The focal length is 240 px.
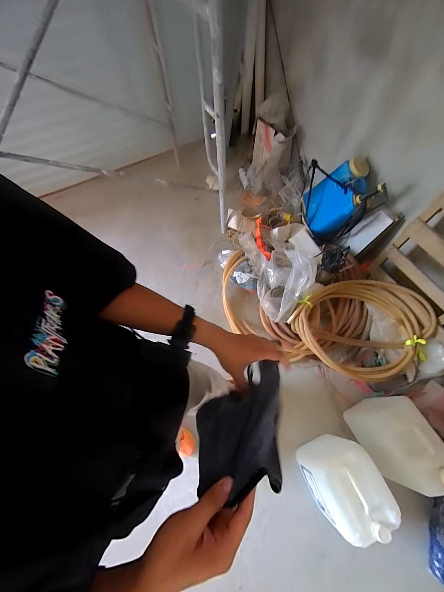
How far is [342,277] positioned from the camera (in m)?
1.769

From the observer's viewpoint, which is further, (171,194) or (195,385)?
(171,194)

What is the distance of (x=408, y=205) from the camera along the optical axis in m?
1.453

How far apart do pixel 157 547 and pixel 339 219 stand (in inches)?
67.24

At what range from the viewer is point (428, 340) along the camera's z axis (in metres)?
1.365

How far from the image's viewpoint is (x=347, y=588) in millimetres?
1078

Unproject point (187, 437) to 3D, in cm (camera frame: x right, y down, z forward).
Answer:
(-19.0, 77.6, 130.4)

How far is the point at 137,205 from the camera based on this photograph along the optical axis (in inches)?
76.38

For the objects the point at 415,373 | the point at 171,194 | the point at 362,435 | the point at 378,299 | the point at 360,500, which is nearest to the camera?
the point at 360,500

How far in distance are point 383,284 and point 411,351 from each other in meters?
0.406

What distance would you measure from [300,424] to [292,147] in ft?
6.675

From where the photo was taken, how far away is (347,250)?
1.344 metres

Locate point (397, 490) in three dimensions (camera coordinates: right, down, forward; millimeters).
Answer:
(861, 953, 1164)

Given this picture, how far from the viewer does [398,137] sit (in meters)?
1.343

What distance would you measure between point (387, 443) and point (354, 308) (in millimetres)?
755

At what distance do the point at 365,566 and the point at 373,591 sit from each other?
0.088 meters

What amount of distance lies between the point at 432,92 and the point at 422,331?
1.221 m

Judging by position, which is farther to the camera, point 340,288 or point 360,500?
point 340,288

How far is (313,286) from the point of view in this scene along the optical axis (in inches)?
54.88

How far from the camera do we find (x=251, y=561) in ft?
3.916

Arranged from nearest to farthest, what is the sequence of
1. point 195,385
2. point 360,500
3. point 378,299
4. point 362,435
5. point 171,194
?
1. point 195,385
2. point 360,500
3. point 362,435
4. point 378,299
5. point 171,194

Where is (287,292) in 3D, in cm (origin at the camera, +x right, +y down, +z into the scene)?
(38.5, -2.2, 138.8)

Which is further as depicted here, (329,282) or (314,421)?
(329,282)
